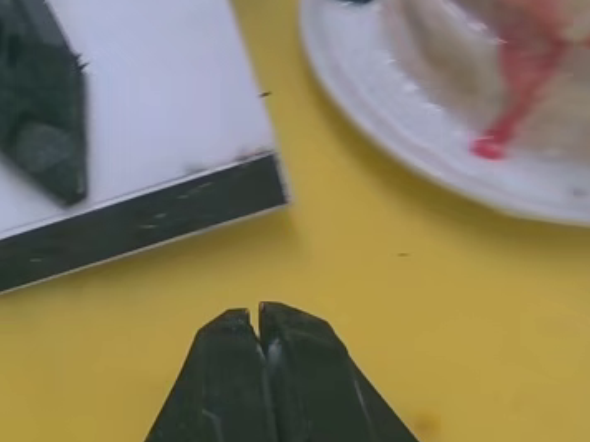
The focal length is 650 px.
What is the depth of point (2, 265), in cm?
13.4
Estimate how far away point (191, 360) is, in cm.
8.1
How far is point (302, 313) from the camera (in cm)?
9.0
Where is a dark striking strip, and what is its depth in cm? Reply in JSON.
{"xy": [241, 191], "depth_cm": 13.7}
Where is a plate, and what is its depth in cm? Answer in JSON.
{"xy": [358, 72], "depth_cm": 16.0}
